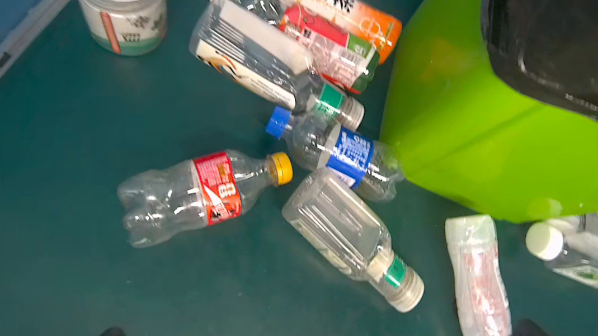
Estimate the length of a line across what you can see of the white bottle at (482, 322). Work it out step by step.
Real span ~ 4.9 cm
Endpoints: (461, 326), (510, 318)
Span in the image = sqrt((510 - 461)**2 + (326 - 318)**2) = 50 px
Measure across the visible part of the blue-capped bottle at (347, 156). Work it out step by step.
Real span ~ 14.8 cm
Endpoints: (271, 117), (396, 182)
Span in the image = sqrt((396 - 271)**2 + (182 - 117)**2) = 141 px
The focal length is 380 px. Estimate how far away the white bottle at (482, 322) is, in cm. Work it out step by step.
Distance from the camera = focal length * real span / span in the image = 380 * 4.9 / 50 = 37.2 cm
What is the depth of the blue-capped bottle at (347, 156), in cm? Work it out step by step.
Distance from the camera = focal length * real span / span in the image = 380 * 14.8 / 141 = 39.9 cm
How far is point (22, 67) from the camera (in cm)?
37.0
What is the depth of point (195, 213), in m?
0.327
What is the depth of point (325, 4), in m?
0.450
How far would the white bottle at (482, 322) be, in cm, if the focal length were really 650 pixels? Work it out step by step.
Distance from the camera = focal length * real span / span in the image = 650 * 4.9 / 50 = 63.7 cm
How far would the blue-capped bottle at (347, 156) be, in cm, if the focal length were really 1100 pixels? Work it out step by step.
Distance from the camera = focal length * real span / span in the image = 1100 * 14.8 / 141 = 115.5 cm
